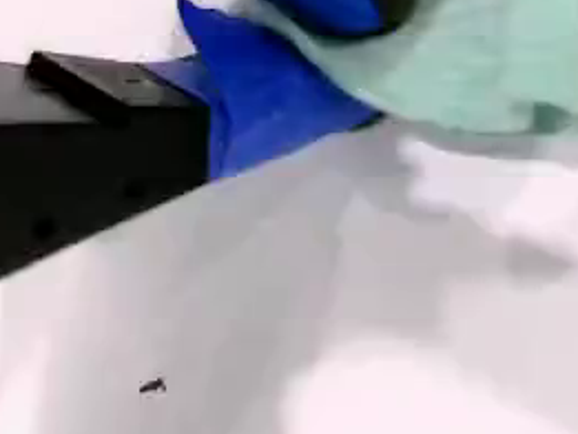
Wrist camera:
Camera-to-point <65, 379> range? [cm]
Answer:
18.3cm
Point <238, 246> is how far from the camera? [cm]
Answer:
15.4cm
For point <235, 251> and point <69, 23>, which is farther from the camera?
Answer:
point <69, 23>
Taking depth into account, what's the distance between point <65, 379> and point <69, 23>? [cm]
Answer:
7.0cm
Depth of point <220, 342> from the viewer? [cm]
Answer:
15.5cm
